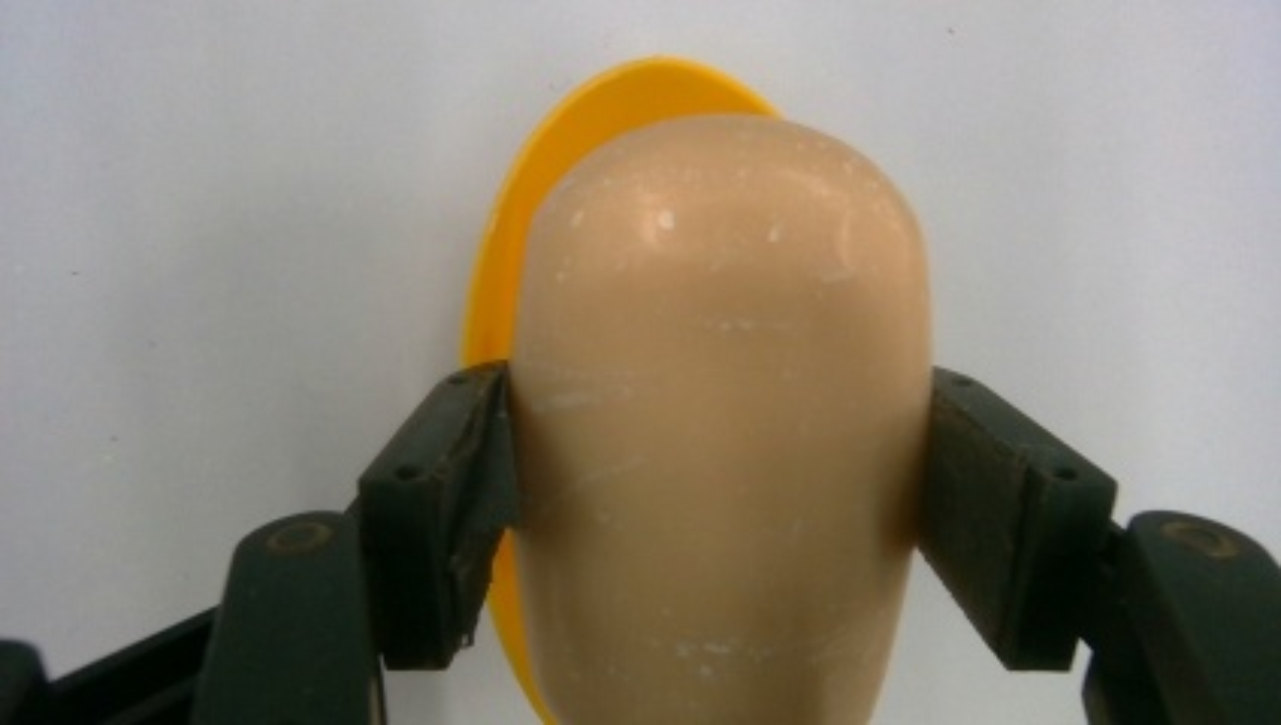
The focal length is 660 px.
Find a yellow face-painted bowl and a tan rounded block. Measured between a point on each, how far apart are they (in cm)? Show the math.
Yellow face-painted bowl: pixel (657, 89), depth ≈ 16.3 cm
Tan rounded block: pixel (723, 354), depth ≈ 7.1 cm
Offset in the image plane ≈ 6.7 cm
Depth offset = 16.3 − 7.1 = 9.2 cm
Straight-line distance = √(offset in the image plane² + depth offset²) = √(6.7² + 9.2²) = 11.4 cm
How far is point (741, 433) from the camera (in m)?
0.07
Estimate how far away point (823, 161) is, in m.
0.07
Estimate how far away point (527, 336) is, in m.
0.08
